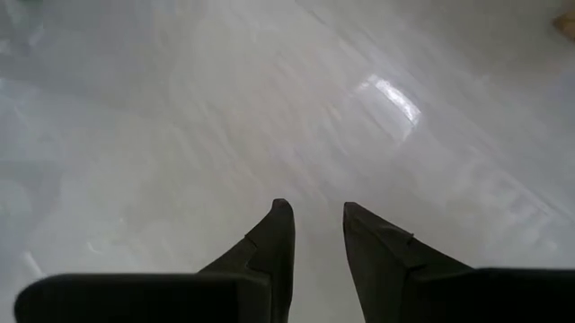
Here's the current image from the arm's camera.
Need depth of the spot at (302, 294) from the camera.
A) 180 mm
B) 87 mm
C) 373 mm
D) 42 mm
A
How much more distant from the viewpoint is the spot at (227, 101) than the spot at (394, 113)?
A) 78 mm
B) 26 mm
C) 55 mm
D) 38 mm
D
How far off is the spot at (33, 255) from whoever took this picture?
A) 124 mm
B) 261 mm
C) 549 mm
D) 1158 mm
B
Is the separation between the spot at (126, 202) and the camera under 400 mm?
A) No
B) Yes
B
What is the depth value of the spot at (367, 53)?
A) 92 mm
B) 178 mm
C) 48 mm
B
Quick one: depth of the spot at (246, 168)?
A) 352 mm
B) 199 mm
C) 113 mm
B
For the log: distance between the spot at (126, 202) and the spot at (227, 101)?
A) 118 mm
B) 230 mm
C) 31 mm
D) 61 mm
A
